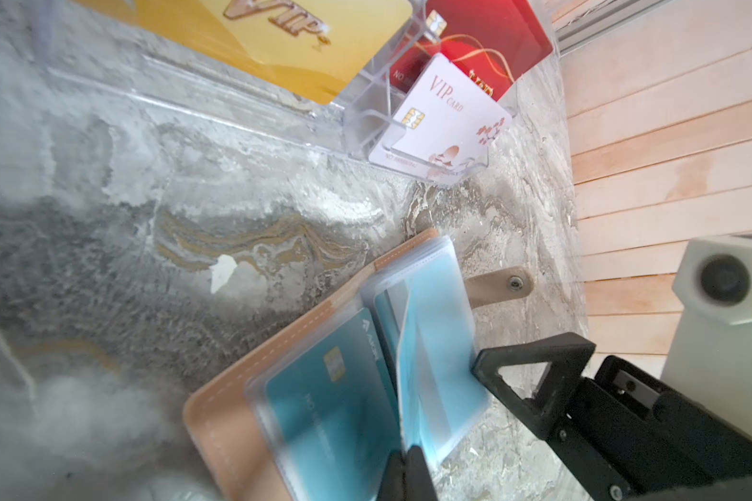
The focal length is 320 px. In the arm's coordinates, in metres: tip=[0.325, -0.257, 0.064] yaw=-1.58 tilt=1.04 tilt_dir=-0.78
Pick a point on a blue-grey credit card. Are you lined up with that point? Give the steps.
Blue-grey credit card: at (332, 402)
Spot straight below the gripper: (324, 445)
Gap right in the picture: about 0.002 m
Gap up in the picture: about 0.014 m
Picture right, in the arm's axes = (cos(yaw), sin(yaw)) = (cos(-1.58), sin(-1.58)) = (-0.009, -1.000)
Picture up, in the arm's axes = (-sin(yaw), cos(yaw)) = (1.000, -0.009)
Move = gap right * picture right + gap up * picture up = 0.002 * (-0.009, -1.000) + 0.014 * (1.000, -0.009) = (0.014, -0.002) m
Goal = tip + move = (0.325, -0.257) + (0.014, -0.002) = (0.339, -0.259) m
Length of the move = sqrt(0.014^2 + (-0.002)^2) = 0.014 m
Lined up (within 0.02 m)? 0.014 < 0.02, so yes
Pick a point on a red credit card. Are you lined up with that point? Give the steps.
Red credit card: at (488, 30)
Spot straight below the gripper: (324, 445)
Gap right in the picture: about 0.045 m
Gap up in the picture: about 0.170 m
Picture right, in the arm's axes = (cos(yaw), sin(yaw)) = (cos(-1.58), sin(-1.58)) = (-0.009, -1.000)
Picture up, in the arm's axes = (-sin(yaw), cos(yaw)) = (1.000, -0.009)
Move = gap right * picture right + gap up * picture up = 0.045 * (-0.009, -1.000) + 0.170 * (1.000, -0.009) = (0.170, -0.047) m
Goal = tip + move = (0.325, -0.257) + (0.170, -0.047) = (0.495, -0.304) m
Length of the move = sqrt(0.170^2 + (-0.047)^2) = 0.176 m
Lined up (within 0.02 m)? 0.176 >= 0.02, so no
